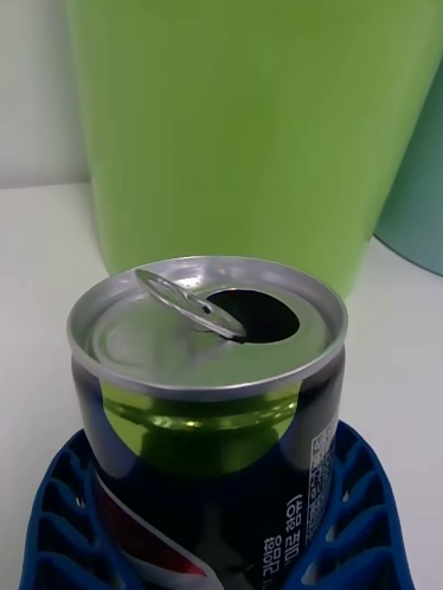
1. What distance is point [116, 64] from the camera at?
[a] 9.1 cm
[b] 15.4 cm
[b]
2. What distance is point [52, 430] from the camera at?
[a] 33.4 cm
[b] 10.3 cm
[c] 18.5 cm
[c]
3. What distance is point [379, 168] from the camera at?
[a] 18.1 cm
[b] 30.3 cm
[a]
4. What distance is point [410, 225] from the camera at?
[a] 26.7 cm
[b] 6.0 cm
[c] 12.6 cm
[a]
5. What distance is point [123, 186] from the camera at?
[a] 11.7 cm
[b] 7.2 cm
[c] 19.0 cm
[c]
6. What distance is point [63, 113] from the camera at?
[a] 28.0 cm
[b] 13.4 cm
[a]
